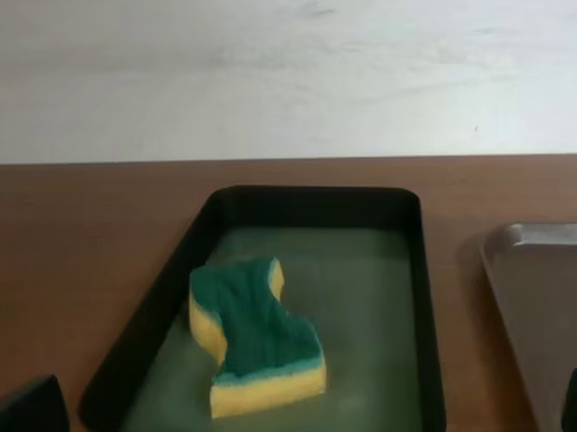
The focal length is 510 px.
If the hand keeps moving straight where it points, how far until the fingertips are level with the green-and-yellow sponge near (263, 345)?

Projected onto the approach axis, the distance from the fingertips to the green-and-yellow sponge near (263, 345) comes to 169 millimeters.

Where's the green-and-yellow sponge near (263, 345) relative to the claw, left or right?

To grasp the green-and-yellow sponge near (263, 345), the jaws have to slide left.

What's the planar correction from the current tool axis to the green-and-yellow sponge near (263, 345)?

Aligning the claw with the green-and-yellow sponge near (263, 345) in the end effector's frame takes 33 millimeters left and 129 millimeters down.

